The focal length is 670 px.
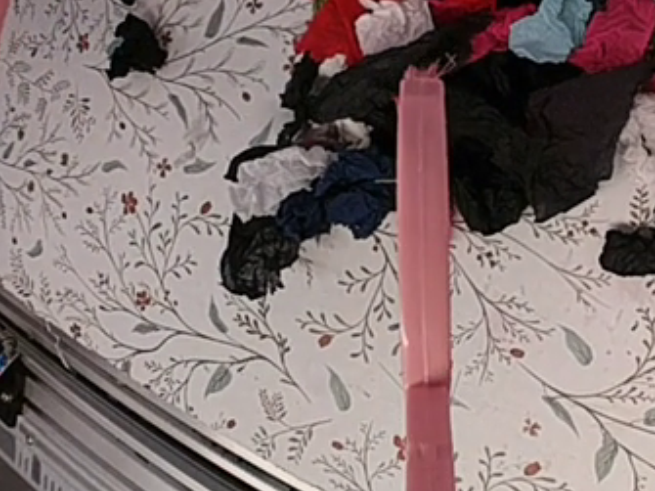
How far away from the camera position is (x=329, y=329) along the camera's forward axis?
42.9cm

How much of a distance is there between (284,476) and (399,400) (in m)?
0.11

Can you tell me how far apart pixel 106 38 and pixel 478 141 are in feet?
1.18

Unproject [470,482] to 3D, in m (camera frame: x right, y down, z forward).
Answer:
(0.083, 0.144, 0.381)

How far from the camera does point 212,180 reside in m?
0.48

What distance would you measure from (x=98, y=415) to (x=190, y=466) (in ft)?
0.35

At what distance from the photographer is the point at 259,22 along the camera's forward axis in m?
0.46

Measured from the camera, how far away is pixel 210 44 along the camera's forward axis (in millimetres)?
482

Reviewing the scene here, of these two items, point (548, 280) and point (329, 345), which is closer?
point (548, 280)

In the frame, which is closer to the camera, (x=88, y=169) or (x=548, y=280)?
(x=548, y=280)

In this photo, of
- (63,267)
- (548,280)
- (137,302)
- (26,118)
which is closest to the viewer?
(548,280)

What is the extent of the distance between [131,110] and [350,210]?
0.24 meters

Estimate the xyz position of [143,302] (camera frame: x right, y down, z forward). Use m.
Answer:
(-0.145, 0.045, 0.514)

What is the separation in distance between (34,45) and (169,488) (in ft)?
1.40

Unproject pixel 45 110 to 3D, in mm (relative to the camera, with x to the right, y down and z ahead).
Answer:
(-268, -122, 585)

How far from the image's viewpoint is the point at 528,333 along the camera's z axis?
0.36 metres

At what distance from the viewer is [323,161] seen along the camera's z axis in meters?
0.35

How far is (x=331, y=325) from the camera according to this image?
42.8cm

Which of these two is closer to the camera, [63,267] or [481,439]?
[481,439]

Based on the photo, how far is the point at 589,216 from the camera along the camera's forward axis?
0.35 meters

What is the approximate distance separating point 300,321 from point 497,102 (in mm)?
193

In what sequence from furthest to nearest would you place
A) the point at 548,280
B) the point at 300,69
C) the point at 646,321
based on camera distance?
1. the point at 300,69
2. the point at 548,280
3. the point at 646,321

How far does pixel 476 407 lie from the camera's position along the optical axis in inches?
14.92
